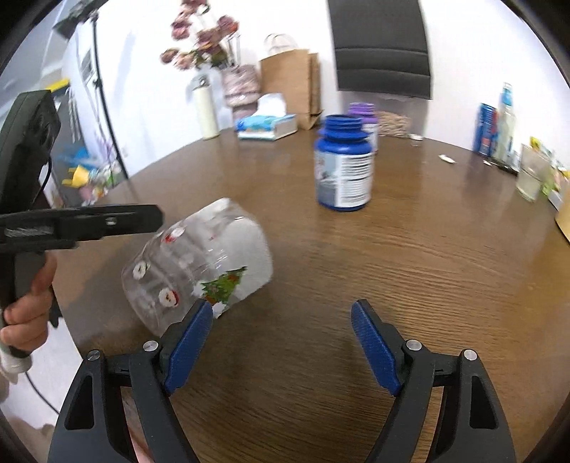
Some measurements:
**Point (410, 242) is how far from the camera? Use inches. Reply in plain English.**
The distance from the camera to point (410, 242) comes out to 7.2 inches.

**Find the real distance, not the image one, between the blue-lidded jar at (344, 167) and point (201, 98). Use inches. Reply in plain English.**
The vector from the blue-lidded jar at (344, 167) to point (201, 98) has a length of 24.4 inches.

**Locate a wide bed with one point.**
I don't see a wide bed.

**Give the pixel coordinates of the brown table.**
(410, 271)

